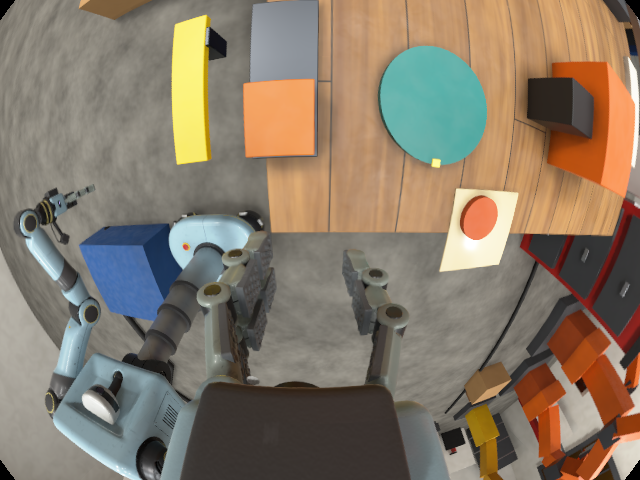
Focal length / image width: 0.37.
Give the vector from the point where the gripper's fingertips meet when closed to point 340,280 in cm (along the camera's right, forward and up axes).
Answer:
(14.0, 134.6, -24.4)

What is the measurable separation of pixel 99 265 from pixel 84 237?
631 millimetres

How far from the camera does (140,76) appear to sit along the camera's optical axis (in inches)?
32.81

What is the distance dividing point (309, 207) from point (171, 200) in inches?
48.02

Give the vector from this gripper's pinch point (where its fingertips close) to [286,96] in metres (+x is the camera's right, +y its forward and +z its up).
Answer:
(-0.034, 0.103, 0.193)

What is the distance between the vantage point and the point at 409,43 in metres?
0.255

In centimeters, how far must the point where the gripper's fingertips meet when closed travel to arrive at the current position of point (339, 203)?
25.0

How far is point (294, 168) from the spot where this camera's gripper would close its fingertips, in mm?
245

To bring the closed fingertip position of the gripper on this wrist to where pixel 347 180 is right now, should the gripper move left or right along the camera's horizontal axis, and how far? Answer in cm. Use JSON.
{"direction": "right", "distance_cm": 5.1}

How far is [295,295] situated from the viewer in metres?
1.540

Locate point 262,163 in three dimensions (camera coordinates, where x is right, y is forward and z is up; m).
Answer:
(-0.297, 1.141, 0.396)

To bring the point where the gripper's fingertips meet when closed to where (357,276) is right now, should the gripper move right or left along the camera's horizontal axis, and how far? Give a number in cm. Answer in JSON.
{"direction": "right", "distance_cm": 2.8}

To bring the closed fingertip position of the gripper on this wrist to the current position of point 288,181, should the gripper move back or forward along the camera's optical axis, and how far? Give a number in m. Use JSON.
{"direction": "forward", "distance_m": 0.215}

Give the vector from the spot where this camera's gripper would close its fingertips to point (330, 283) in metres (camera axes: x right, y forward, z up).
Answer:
(0.076, 1.355, -0.265)

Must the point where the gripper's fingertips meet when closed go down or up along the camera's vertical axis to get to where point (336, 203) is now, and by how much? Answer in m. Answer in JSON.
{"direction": "up", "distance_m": 0.078}

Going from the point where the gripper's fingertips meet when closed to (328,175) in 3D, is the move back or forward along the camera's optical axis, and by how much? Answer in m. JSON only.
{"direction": "forward", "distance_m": 0.212}

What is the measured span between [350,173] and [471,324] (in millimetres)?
2216

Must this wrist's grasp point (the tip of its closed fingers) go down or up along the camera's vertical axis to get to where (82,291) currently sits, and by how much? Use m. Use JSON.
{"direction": "down", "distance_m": 0.126}

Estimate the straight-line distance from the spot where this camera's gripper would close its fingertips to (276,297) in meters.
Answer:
1.479

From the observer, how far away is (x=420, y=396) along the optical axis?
2.491m
